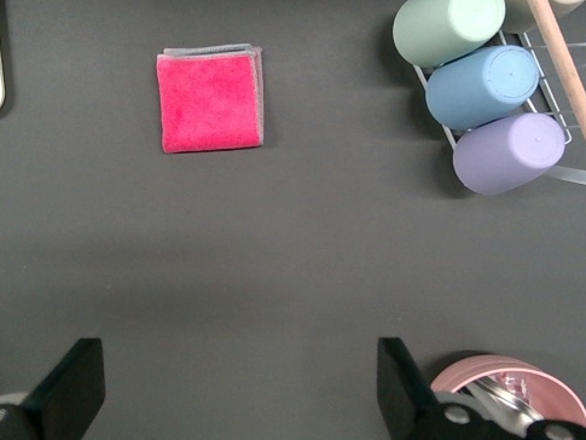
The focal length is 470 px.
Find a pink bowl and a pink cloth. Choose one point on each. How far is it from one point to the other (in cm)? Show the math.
Pink bowl: pixel (552, 398), depth ~ 56.2 cm
Pink cloth: pixel (212, 87), depth ~ 54.7 cm
Difference in the image plane ~ 55.5 cm
Depth difference = 56.2 - 54.7 = 1.5 cm
Straight-line distance = sqrt(difference in the image plane**2 + depth difference**2) = sqrt(55.5**2 + 1.5**2) = 55.5 cm
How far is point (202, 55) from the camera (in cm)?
54.8
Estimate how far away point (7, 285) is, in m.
0.612
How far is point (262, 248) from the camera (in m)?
0.596
